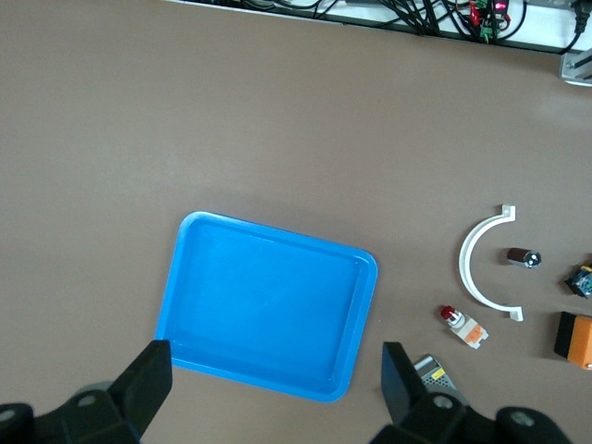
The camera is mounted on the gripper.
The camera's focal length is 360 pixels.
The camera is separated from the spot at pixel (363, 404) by 631 millimeters.
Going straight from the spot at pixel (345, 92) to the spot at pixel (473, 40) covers 243 millimeters.
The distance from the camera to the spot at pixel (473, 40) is 616 millimeters.
